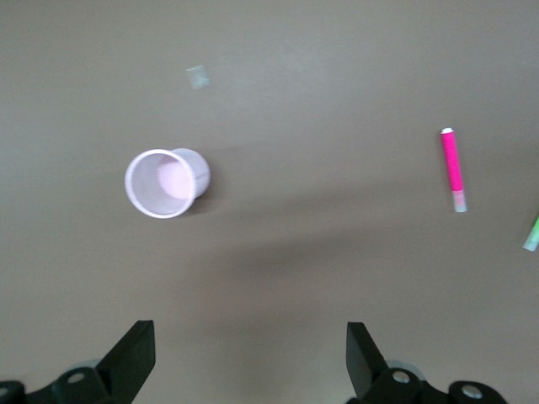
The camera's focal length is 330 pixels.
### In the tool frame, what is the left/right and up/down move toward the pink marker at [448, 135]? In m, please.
Shift 0.263 meters right and 0.137 meters up.

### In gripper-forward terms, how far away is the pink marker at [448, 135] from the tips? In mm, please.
Roughly 314 millimeters ahead of the tips.

